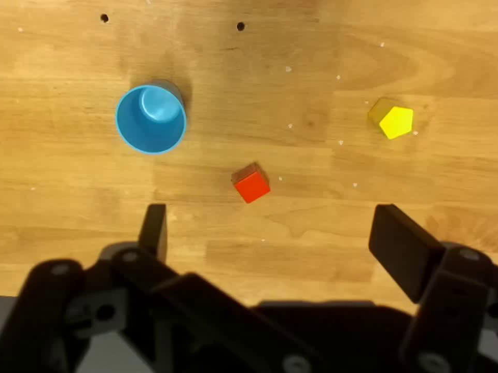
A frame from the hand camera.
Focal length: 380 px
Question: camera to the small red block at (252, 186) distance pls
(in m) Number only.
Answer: 0.519

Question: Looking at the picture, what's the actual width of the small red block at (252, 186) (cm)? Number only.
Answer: 4.6

